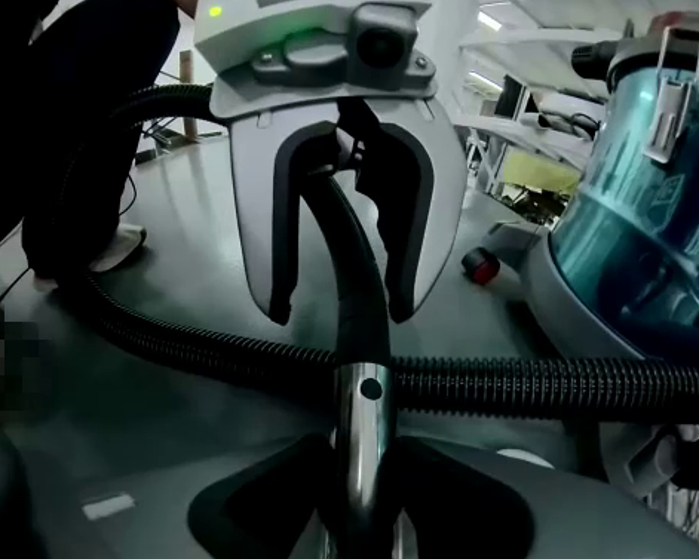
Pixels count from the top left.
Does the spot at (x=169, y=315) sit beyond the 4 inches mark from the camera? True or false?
True.
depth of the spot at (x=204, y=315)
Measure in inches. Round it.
The z-distance from the camera to the spot at (x=204, y=315) is 9 inches.
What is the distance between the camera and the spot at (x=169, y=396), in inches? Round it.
Seen from the camera, the spot at (x=169, y=396) lies at a depth of 6 inches.
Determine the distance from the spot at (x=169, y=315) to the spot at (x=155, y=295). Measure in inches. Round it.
The distance from the spot at (x=169, y=315) to the spot at (x=155, y=295) is 2 inches.
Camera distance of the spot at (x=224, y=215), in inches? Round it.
The camera's distance to the spot at (x=224, y=215) comes out to 17 inches.
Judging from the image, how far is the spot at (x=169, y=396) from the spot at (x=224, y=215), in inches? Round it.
The direct distance between the spot at (x=169, y=396) and the spot at (x=224, y=215) works out to 15 inches.
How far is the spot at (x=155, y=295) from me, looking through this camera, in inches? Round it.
The camera sees the spot at (x=155, y=295) at a depth of 9 inches.
